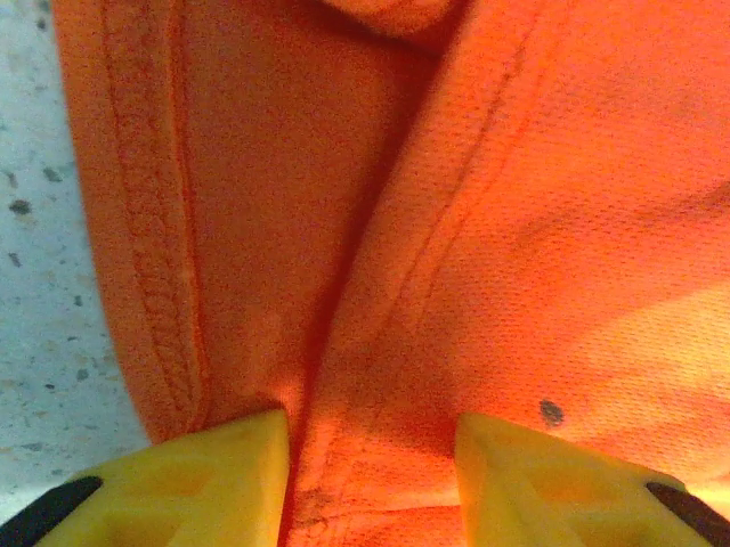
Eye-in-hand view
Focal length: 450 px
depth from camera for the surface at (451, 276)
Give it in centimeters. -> 8 centimeters
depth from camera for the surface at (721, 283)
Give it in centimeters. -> 8 centimeters
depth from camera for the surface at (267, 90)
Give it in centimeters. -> 7 centimeters
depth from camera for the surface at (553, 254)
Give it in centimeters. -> 8 centimeters
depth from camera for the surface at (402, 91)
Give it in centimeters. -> 7 centimeters
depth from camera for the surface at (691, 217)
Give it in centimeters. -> 8 centimeters
